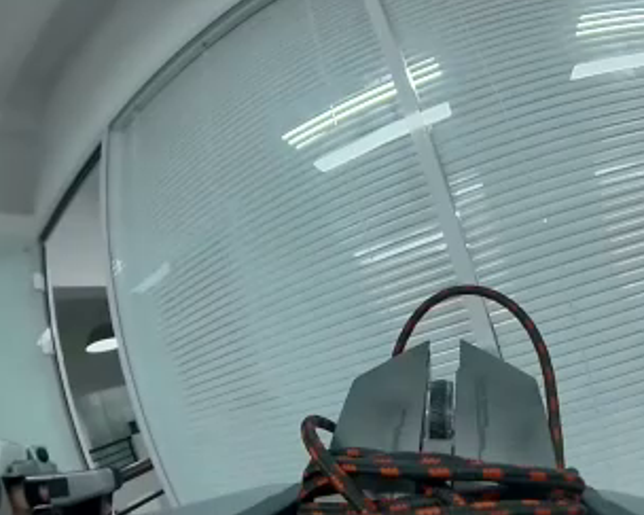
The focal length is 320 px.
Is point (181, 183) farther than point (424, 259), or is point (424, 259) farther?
point (181, 183)

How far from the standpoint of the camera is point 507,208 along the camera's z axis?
0.542m

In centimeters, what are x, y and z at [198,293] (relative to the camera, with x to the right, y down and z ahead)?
(-34.8, 9.1, 92.4)

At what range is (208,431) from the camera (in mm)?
865

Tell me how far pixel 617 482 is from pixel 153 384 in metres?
1.310

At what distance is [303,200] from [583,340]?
2.204 ft

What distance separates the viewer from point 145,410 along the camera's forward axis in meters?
1.037

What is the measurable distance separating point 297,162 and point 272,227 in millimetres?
167

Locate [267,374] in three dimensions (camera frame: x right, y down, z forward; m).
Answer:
(-0.142, 0.277, 0.773)

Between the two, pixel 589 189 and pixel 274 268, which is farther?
pixel 274 268

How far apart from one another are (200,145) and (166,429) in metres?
0.878

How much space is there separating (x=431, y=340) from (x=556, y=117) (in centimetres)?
52.4

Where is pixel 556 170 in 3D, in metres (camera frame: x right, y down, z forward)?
(0.425, -0.189, 0.502)

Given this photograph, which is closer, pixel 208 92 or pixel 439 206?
pixel 439 206

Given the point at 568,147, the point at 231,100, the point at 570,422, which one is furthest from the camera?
the point at 231,100

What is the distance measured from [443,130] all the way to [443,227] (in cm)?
21.1

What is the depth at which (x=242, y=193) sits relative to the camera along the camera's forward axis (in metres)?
0.883

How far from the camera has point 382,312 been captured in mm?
648

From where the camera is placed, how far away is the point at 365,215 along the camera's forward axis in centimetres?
69.5

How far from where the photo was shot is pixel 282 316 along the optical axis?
30.24 inches

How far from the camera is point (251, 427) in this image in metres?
0.787

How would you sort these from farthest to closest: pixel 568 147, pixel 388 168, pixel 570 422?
pixel 388 168 → pixel 568 147 → pixel 570 422

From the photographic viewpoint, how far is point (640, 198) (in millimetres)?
408
